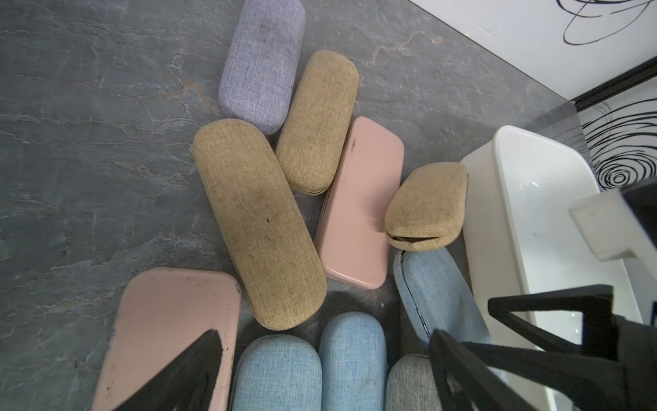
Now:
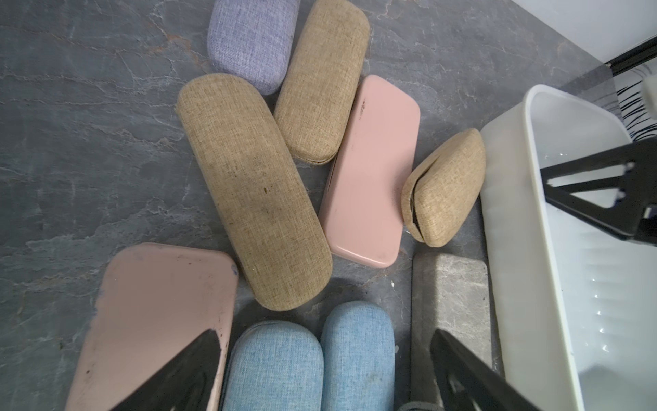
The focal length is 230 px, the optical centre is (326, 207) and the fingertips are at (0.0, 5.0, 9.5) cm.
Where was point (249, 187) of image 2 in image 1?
[253, 218]
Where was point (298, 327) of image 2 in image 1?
[298, 340]
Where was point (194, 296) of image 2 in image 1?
[203, 314]
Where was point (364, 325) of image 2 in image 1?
[358, 333]
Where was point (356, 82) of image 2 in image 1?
[347, 123]
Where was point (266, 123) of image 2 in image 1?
[269, 161]
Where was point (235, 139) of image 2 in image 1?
[242, 176]
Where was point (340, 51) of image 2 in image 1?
[333, 97]
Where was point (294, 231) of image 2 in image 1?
[292, 257]
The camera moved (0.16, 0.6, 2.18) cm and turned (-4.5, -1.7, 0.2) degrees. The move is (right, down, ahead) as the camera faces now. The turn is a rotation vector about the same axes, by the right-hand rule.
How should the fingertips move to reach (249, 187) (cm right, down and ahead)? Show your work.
Match in image 1: (253, 218)
Lens distortion: small, but non-square pixels can throw off triangulation
Estimated depth ≈ 14.7 cm
Right of the camera = (x - centre x) × depth / focal length = (249 - 326) × 14.7 / 230 = -4.9 cm
Down from the camera = (y - centre y) × depth / focal length = (187 - 207) × 14.7 / 230 = -1.3 cm
From the fingertips = (right, down, depth) - fingertips = (-4.9, -1.3, 14.7) - (0.0, 5.0, 9.5) = (-4.9, -6.3, 5.2) cm
Would closing now pinch that exact spot? no
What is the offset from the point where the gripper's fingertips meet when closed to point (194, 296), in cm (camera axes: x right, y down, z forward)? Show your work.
Match in image 1: (203, 314)
Lens distortion: small
With the camera's turn undone = (203, 314) rotated by (4.5, 1.7, -0.2) degrees = (216, 292)
Shift in x = 216 - 194 = 22 px
Pixels from centre = 216 - 326 = -110 px
Depth = (focal length × move right - pixels from centre × move ahead) / shift = (230 × 0.16 - (-110) × 2.18) / 22 = (36.8 - (-239.8)) / 22 = 276.6 / 22 = 12.6 cm
Right of the camera ≈ -7.2 cm
Down from the camera ≈ 4.5 cm
From the fingertips = (right, down, depth) - fingertips = (-7.2, 4.5, 12.6) - (0.0, 5.0, 9.5) = (-7.2, -0.5, 3.1) cm
Would closing now pinch that exact spot? no
